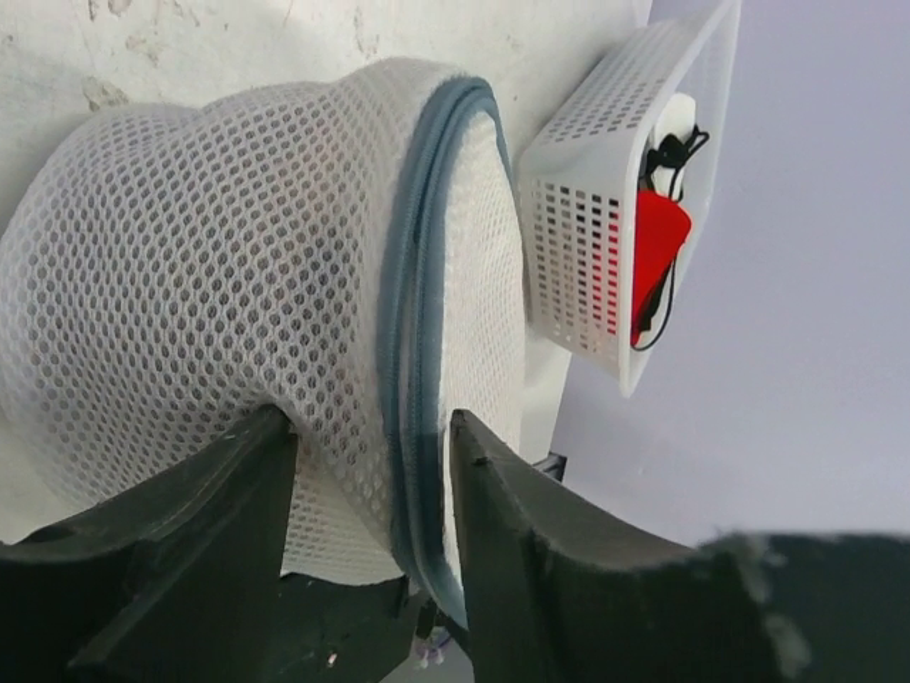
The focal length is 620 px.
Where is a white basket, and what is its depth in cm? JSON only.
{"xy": [577, 171], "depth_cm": 45.1}
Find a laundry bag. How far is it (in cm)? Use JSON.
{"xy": [259, 255], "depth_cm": 13.7}
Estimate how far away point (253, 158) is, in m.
0.146
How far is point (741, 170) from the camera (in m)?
0.720
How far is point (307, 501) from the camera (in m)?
0.150
